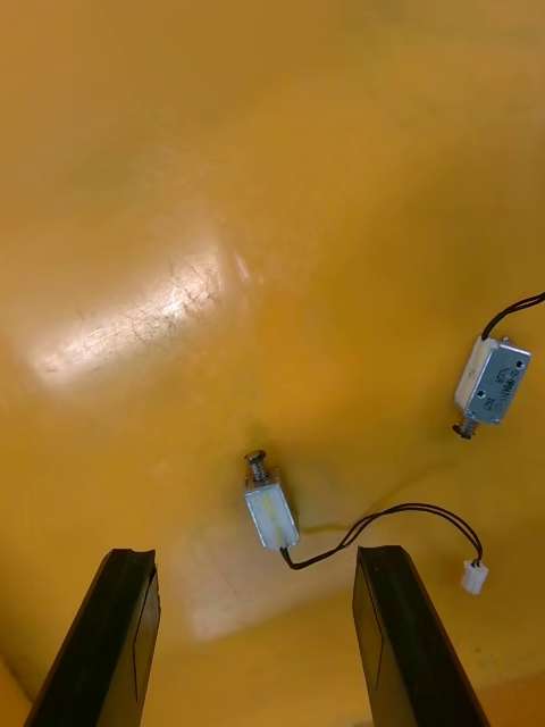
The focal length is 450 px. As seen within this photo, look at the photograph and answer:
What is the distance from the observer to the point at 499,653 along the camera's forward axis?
14.2cm

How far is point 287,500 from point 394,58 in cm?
12.1

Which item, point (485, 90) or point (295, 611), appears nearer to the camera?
point (485, 90)

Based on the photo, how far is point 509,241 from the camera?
0.380ft

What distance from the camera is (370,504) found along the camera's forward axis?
135 mm

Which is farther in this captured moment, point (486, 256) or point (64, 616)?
point (64, 616)

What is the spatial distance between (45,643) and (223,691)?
0.213ft

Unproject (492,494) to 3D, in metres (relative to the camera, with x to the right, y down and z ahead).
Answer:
(0.068, 0.042, 0.131)

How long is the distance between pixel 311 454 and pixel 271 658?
0.08 m

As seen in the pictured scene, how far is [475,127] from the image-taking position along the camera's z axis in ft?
0.36

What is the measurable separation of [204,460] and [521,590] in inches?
4.18

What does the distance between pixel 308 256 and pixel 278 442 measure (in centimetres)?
5.5

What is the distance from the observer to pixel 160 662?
15.4cm

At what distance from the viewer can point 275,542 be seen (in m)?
0.13

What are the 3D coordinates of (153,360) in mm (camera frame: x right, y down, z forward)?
(-31, 2, 130)

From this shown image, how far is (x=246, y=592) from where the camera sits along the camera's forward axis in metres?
0.14

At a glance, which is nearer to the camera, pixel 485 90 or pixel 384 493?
pixel 485 90

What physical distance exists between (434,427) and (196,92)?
0.11m

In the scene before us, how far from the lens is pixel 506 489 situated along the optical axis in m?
0.13

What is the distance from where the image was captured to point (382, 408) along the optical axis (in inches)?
5.04

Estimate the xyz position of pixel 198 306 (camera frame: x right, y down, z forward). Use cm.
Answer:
(-1.8, -1.3, 12.6)
